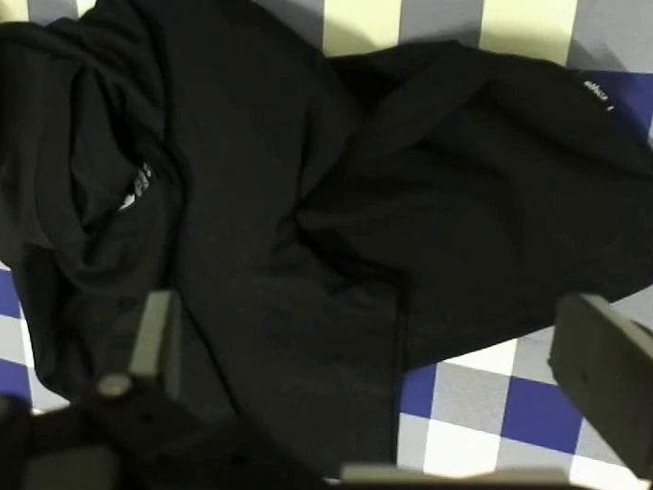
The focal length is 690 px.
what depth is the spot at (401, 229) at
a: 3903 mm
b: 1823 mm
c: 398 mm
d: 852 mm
c
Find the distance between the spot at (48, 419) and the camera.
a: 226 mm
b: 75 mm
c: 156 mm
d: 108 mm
d
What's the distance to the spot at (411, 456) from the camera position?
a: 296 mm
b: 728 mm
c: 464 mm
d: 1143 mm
c
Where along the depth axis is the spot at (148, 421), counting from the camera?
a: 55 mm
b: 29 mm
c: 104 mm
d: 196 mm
c
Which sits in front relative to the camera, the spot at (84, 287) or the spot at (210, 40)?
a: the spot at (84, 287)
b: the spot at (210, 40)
b
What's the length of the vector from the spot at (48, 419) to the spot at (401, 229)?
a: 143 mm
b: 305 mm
b
